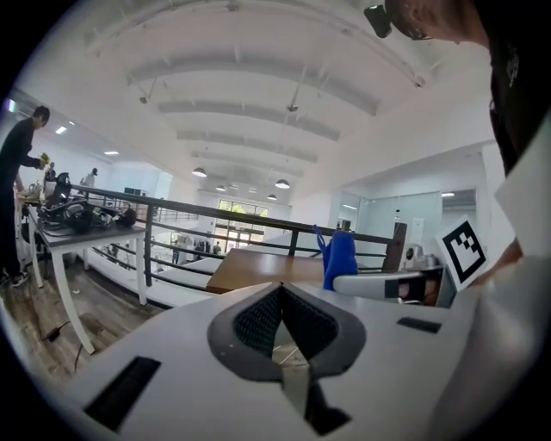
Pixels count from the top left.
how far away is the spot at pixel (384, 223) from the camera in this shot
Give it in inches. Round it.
139in
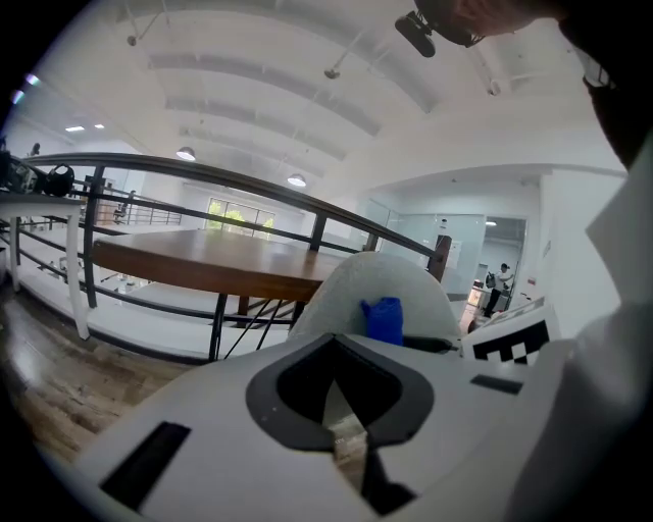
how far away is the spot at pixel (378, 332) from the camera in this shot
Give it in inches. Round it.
7in
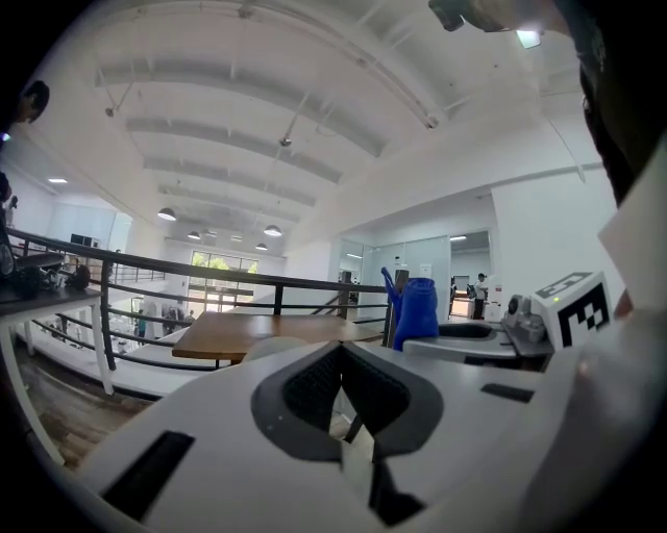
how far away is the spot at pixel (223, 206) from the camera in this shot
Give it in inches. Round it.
185in
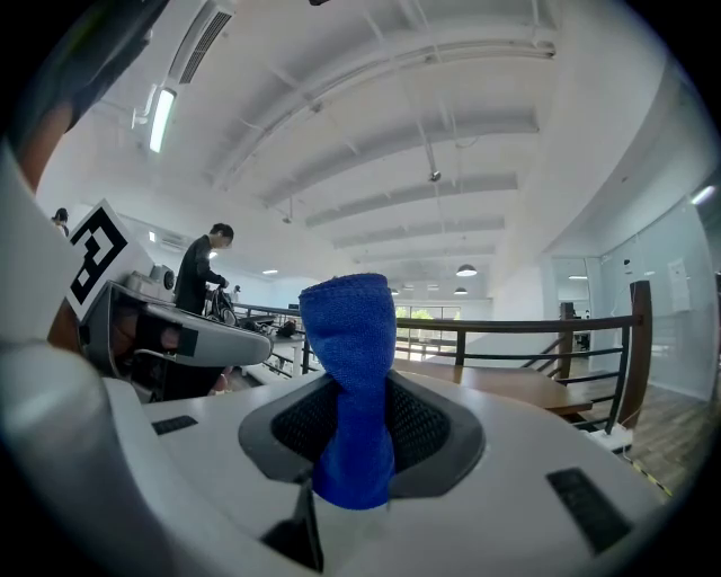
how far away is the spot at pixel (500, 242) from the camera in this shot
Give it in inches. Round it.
164in
